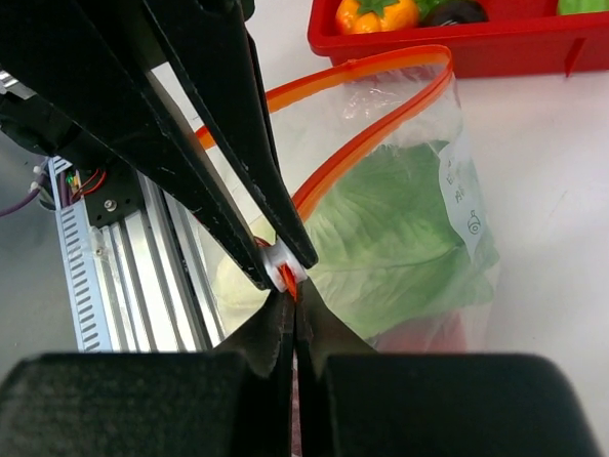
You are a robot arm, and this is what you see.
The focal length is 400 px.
The distance from the camera to pixel (52, 37) is 6.4cm.
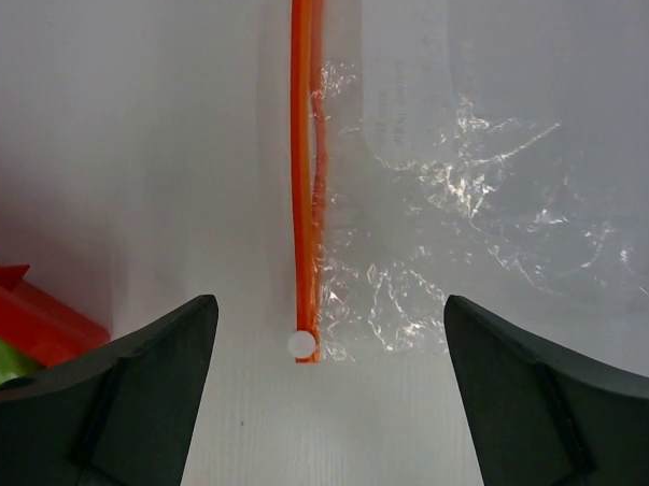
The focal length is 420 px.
The distance from the camera to pixel (1, 138) is 23.7cm.
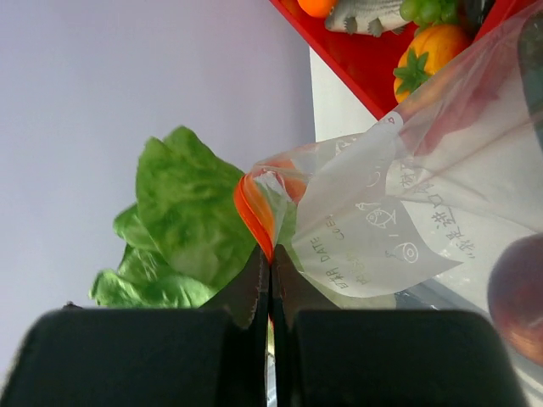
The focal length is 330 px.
The distance from the camera to pixel (278, 152) is 68.6cm.
